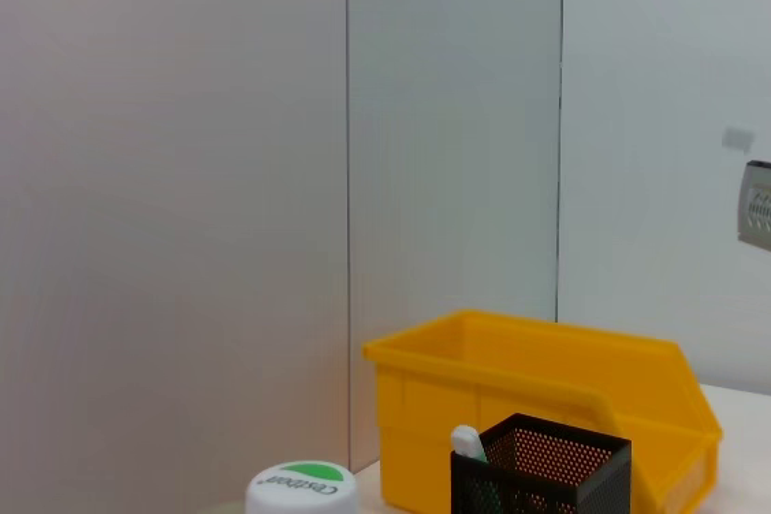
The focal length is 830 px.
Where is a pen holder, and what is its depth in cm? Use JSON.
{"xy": [588, 480], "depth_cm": 40.0}
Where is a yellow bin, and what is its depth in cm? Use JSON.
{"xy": [475, 369], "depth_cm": 53.7}
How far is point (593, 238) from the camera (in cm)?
97.7
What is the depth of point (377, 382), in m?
0.59
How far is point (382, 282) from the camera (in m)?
0.68
